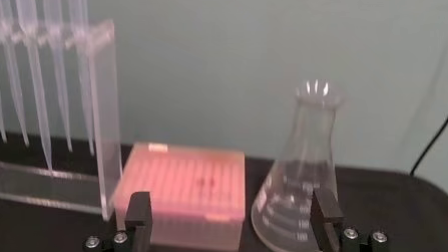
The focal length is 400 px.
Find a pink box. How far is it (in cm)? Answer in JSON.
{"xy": [194, 185], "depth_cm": 36.4}
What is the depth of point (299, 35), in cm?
73.3
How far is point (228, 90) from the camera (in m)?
0.801
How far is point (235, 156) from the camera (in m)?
0.402
